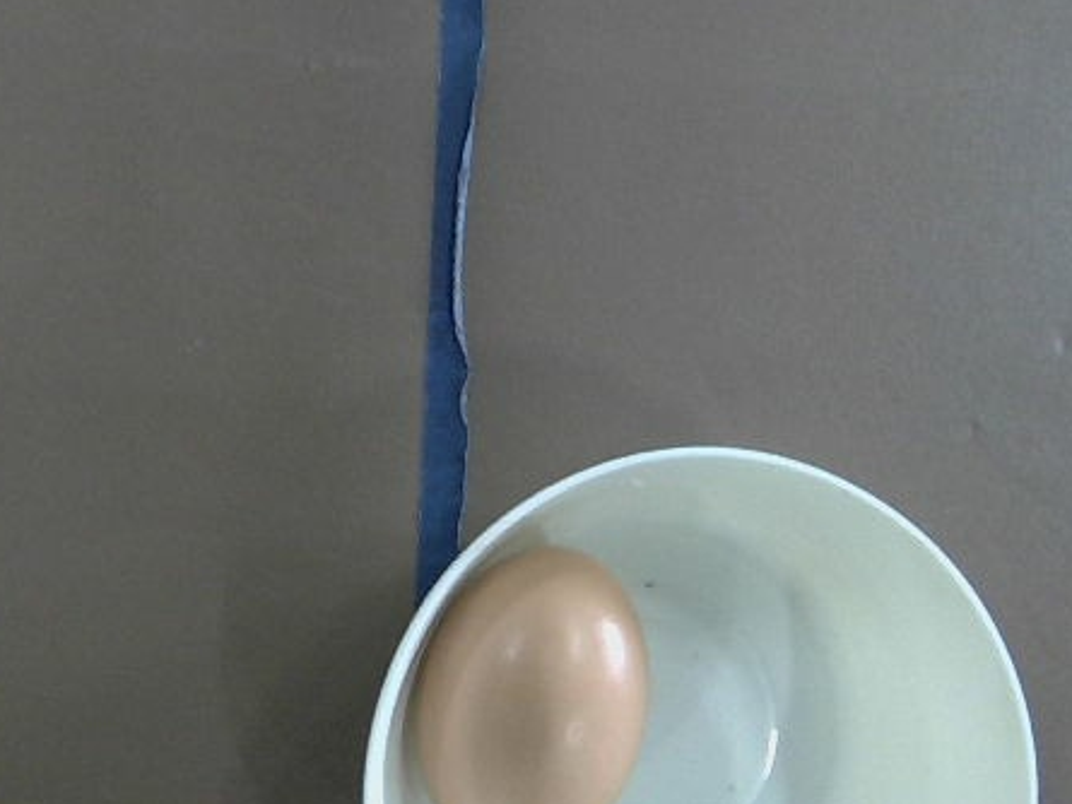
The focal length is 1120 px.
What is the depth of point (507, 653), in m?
0.204
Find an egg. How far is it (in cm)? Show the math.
Position in the image: (528, 708)
Edges: (413, 705), (646, 705)
Apparent size = 646 - 413 = 233 px
Physical size ≈ 4.4 cm
Depth = focal length * physical size / apparent size = 1120 * 4.4 / 233 = 21.2 cm
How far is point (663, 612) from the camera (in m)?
0.242
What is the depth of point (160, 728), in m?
0.236
